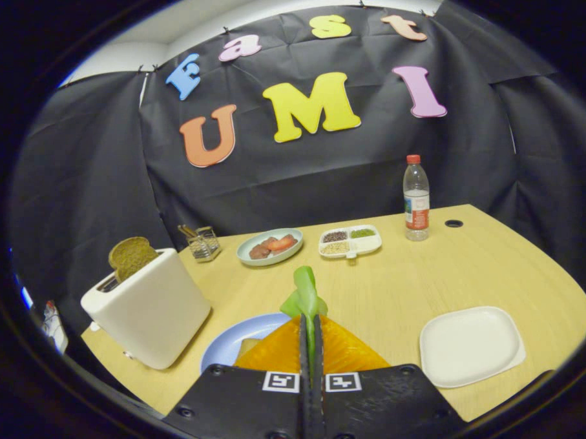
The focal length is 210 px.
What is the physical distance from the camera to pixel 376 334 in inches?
9.12

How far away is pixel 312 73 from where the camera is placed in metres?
0.67

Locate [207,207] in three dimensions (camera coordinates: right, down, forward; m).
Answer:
(-0.420, -0.069, 0.960)

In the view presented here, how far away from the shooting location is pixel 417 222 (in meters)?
0.43

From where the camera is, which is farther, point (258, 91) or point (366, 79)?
point (258, 91)

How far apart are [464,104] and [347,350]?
103.8cm

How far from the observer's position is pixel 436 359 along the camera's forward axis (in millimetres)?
141

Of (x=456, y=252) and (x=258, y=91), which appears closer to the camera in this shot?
(x=456, y=252)

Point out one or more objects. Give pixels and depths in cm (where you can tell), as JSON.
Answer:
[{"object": "light wooden table", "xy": [481, 267], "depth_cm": 26.5}, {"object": "white wall", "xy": [261, 9]}, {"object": "upright leafy greens", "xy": [305, 293]}, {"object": "blue plate", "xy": [236, 341], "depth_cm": 25.7}, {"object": "bottle", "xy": [416, 197], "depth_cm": 41.5}]

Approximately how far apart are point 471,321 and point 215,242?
74.0 centimetres

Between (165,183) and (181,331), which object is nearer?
(181,331)

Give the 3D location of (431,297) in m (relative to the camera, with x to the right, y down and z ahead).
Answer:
(0.223, 0.148, 0.260)

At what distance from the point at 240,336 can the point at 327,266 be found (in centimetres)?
26.7

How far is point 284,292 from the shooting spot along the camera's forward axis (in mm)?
399

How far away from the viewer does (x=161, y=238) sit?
94.6cm

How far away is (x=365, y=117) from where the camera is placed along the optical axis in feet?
2.26

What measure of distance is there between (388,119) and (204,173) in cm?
85.1

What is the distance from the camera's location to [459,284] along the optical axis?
0.26m
